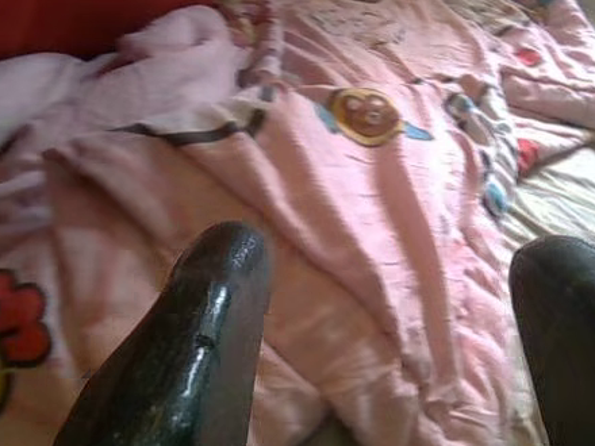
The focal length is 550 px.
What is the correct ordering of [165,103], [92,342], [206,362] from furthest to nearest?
[165,103] > [92,342] > [206,362]

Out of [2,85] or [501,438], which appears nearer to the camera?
[501,438]

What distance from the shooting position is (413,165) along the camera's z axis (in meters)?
0.443

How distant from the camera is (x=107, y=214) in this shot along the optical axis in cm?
32.7

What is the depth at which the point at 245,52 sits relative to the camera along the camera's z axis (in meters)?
0.625

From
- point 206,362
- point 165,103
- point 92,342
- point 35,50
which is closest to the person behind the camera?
point 206,362

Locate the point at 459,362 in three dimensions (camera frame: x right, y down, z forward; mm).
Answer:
(104, 90, 341)

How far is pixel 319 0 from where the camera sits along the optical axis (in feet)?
2.764

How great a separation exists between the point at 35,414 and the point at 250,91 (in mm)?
239

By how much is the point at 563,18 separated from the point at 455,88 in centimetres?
61.3

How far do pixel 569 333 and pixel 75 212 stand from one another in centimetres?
30.1

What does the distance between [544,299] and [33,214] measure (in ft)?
1.011

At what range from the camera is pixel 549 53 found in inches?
38.90

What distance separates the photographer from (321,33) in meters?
0.736

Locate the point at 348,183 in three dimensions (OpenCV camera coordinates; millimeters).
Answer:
(37, -29, 392)

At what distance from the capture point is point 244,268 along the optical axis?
0.283ft

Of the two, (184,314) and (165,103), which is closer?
(184,314)

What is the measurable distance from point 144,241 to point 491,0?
1002 mm

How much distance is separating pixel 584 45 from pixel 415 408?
0.948 m

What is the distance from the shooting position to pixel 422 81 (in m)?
0.697

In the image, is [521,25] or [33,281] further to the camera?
[521,25]

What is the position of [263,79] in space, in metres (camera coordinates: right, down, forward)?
(-0.034, -0.146, 0.557)

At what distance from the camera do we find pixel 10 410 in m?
0.282
